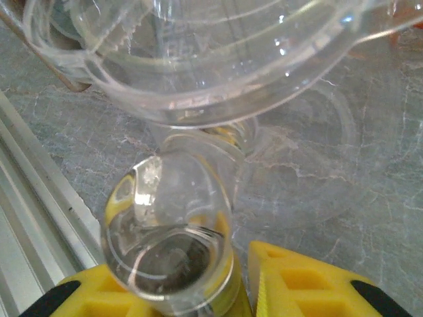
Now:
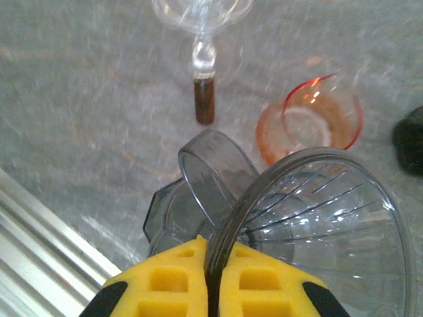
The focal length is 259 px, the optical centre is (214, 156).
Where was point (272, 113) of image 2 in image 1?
out of view
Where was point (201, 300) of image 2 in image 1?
on the gripper
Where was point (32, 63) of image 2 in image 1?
out of view
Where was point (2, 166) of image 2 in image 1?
[7, 92]
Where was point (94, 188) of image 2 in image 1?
[93, 106]
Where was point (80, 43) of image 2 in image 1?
out of view
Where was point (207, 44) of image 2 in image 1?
out of view
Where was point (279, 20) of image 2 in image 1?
out of view
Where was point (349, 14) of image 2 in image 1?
out of view
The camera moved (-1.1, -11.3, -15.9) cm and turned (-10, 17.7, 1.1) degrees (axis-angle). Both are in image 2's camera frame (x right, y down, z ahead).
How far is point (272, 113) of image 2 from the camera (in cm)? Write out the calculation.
Same point in image 1: out of view, so can't triangulate
Depth ~ 33.0 cm
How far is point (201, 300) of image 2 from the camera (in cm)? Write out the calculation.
Same point in image 1: it moves with the camera, so can't triangulate
Depth ~ 5.6 cm
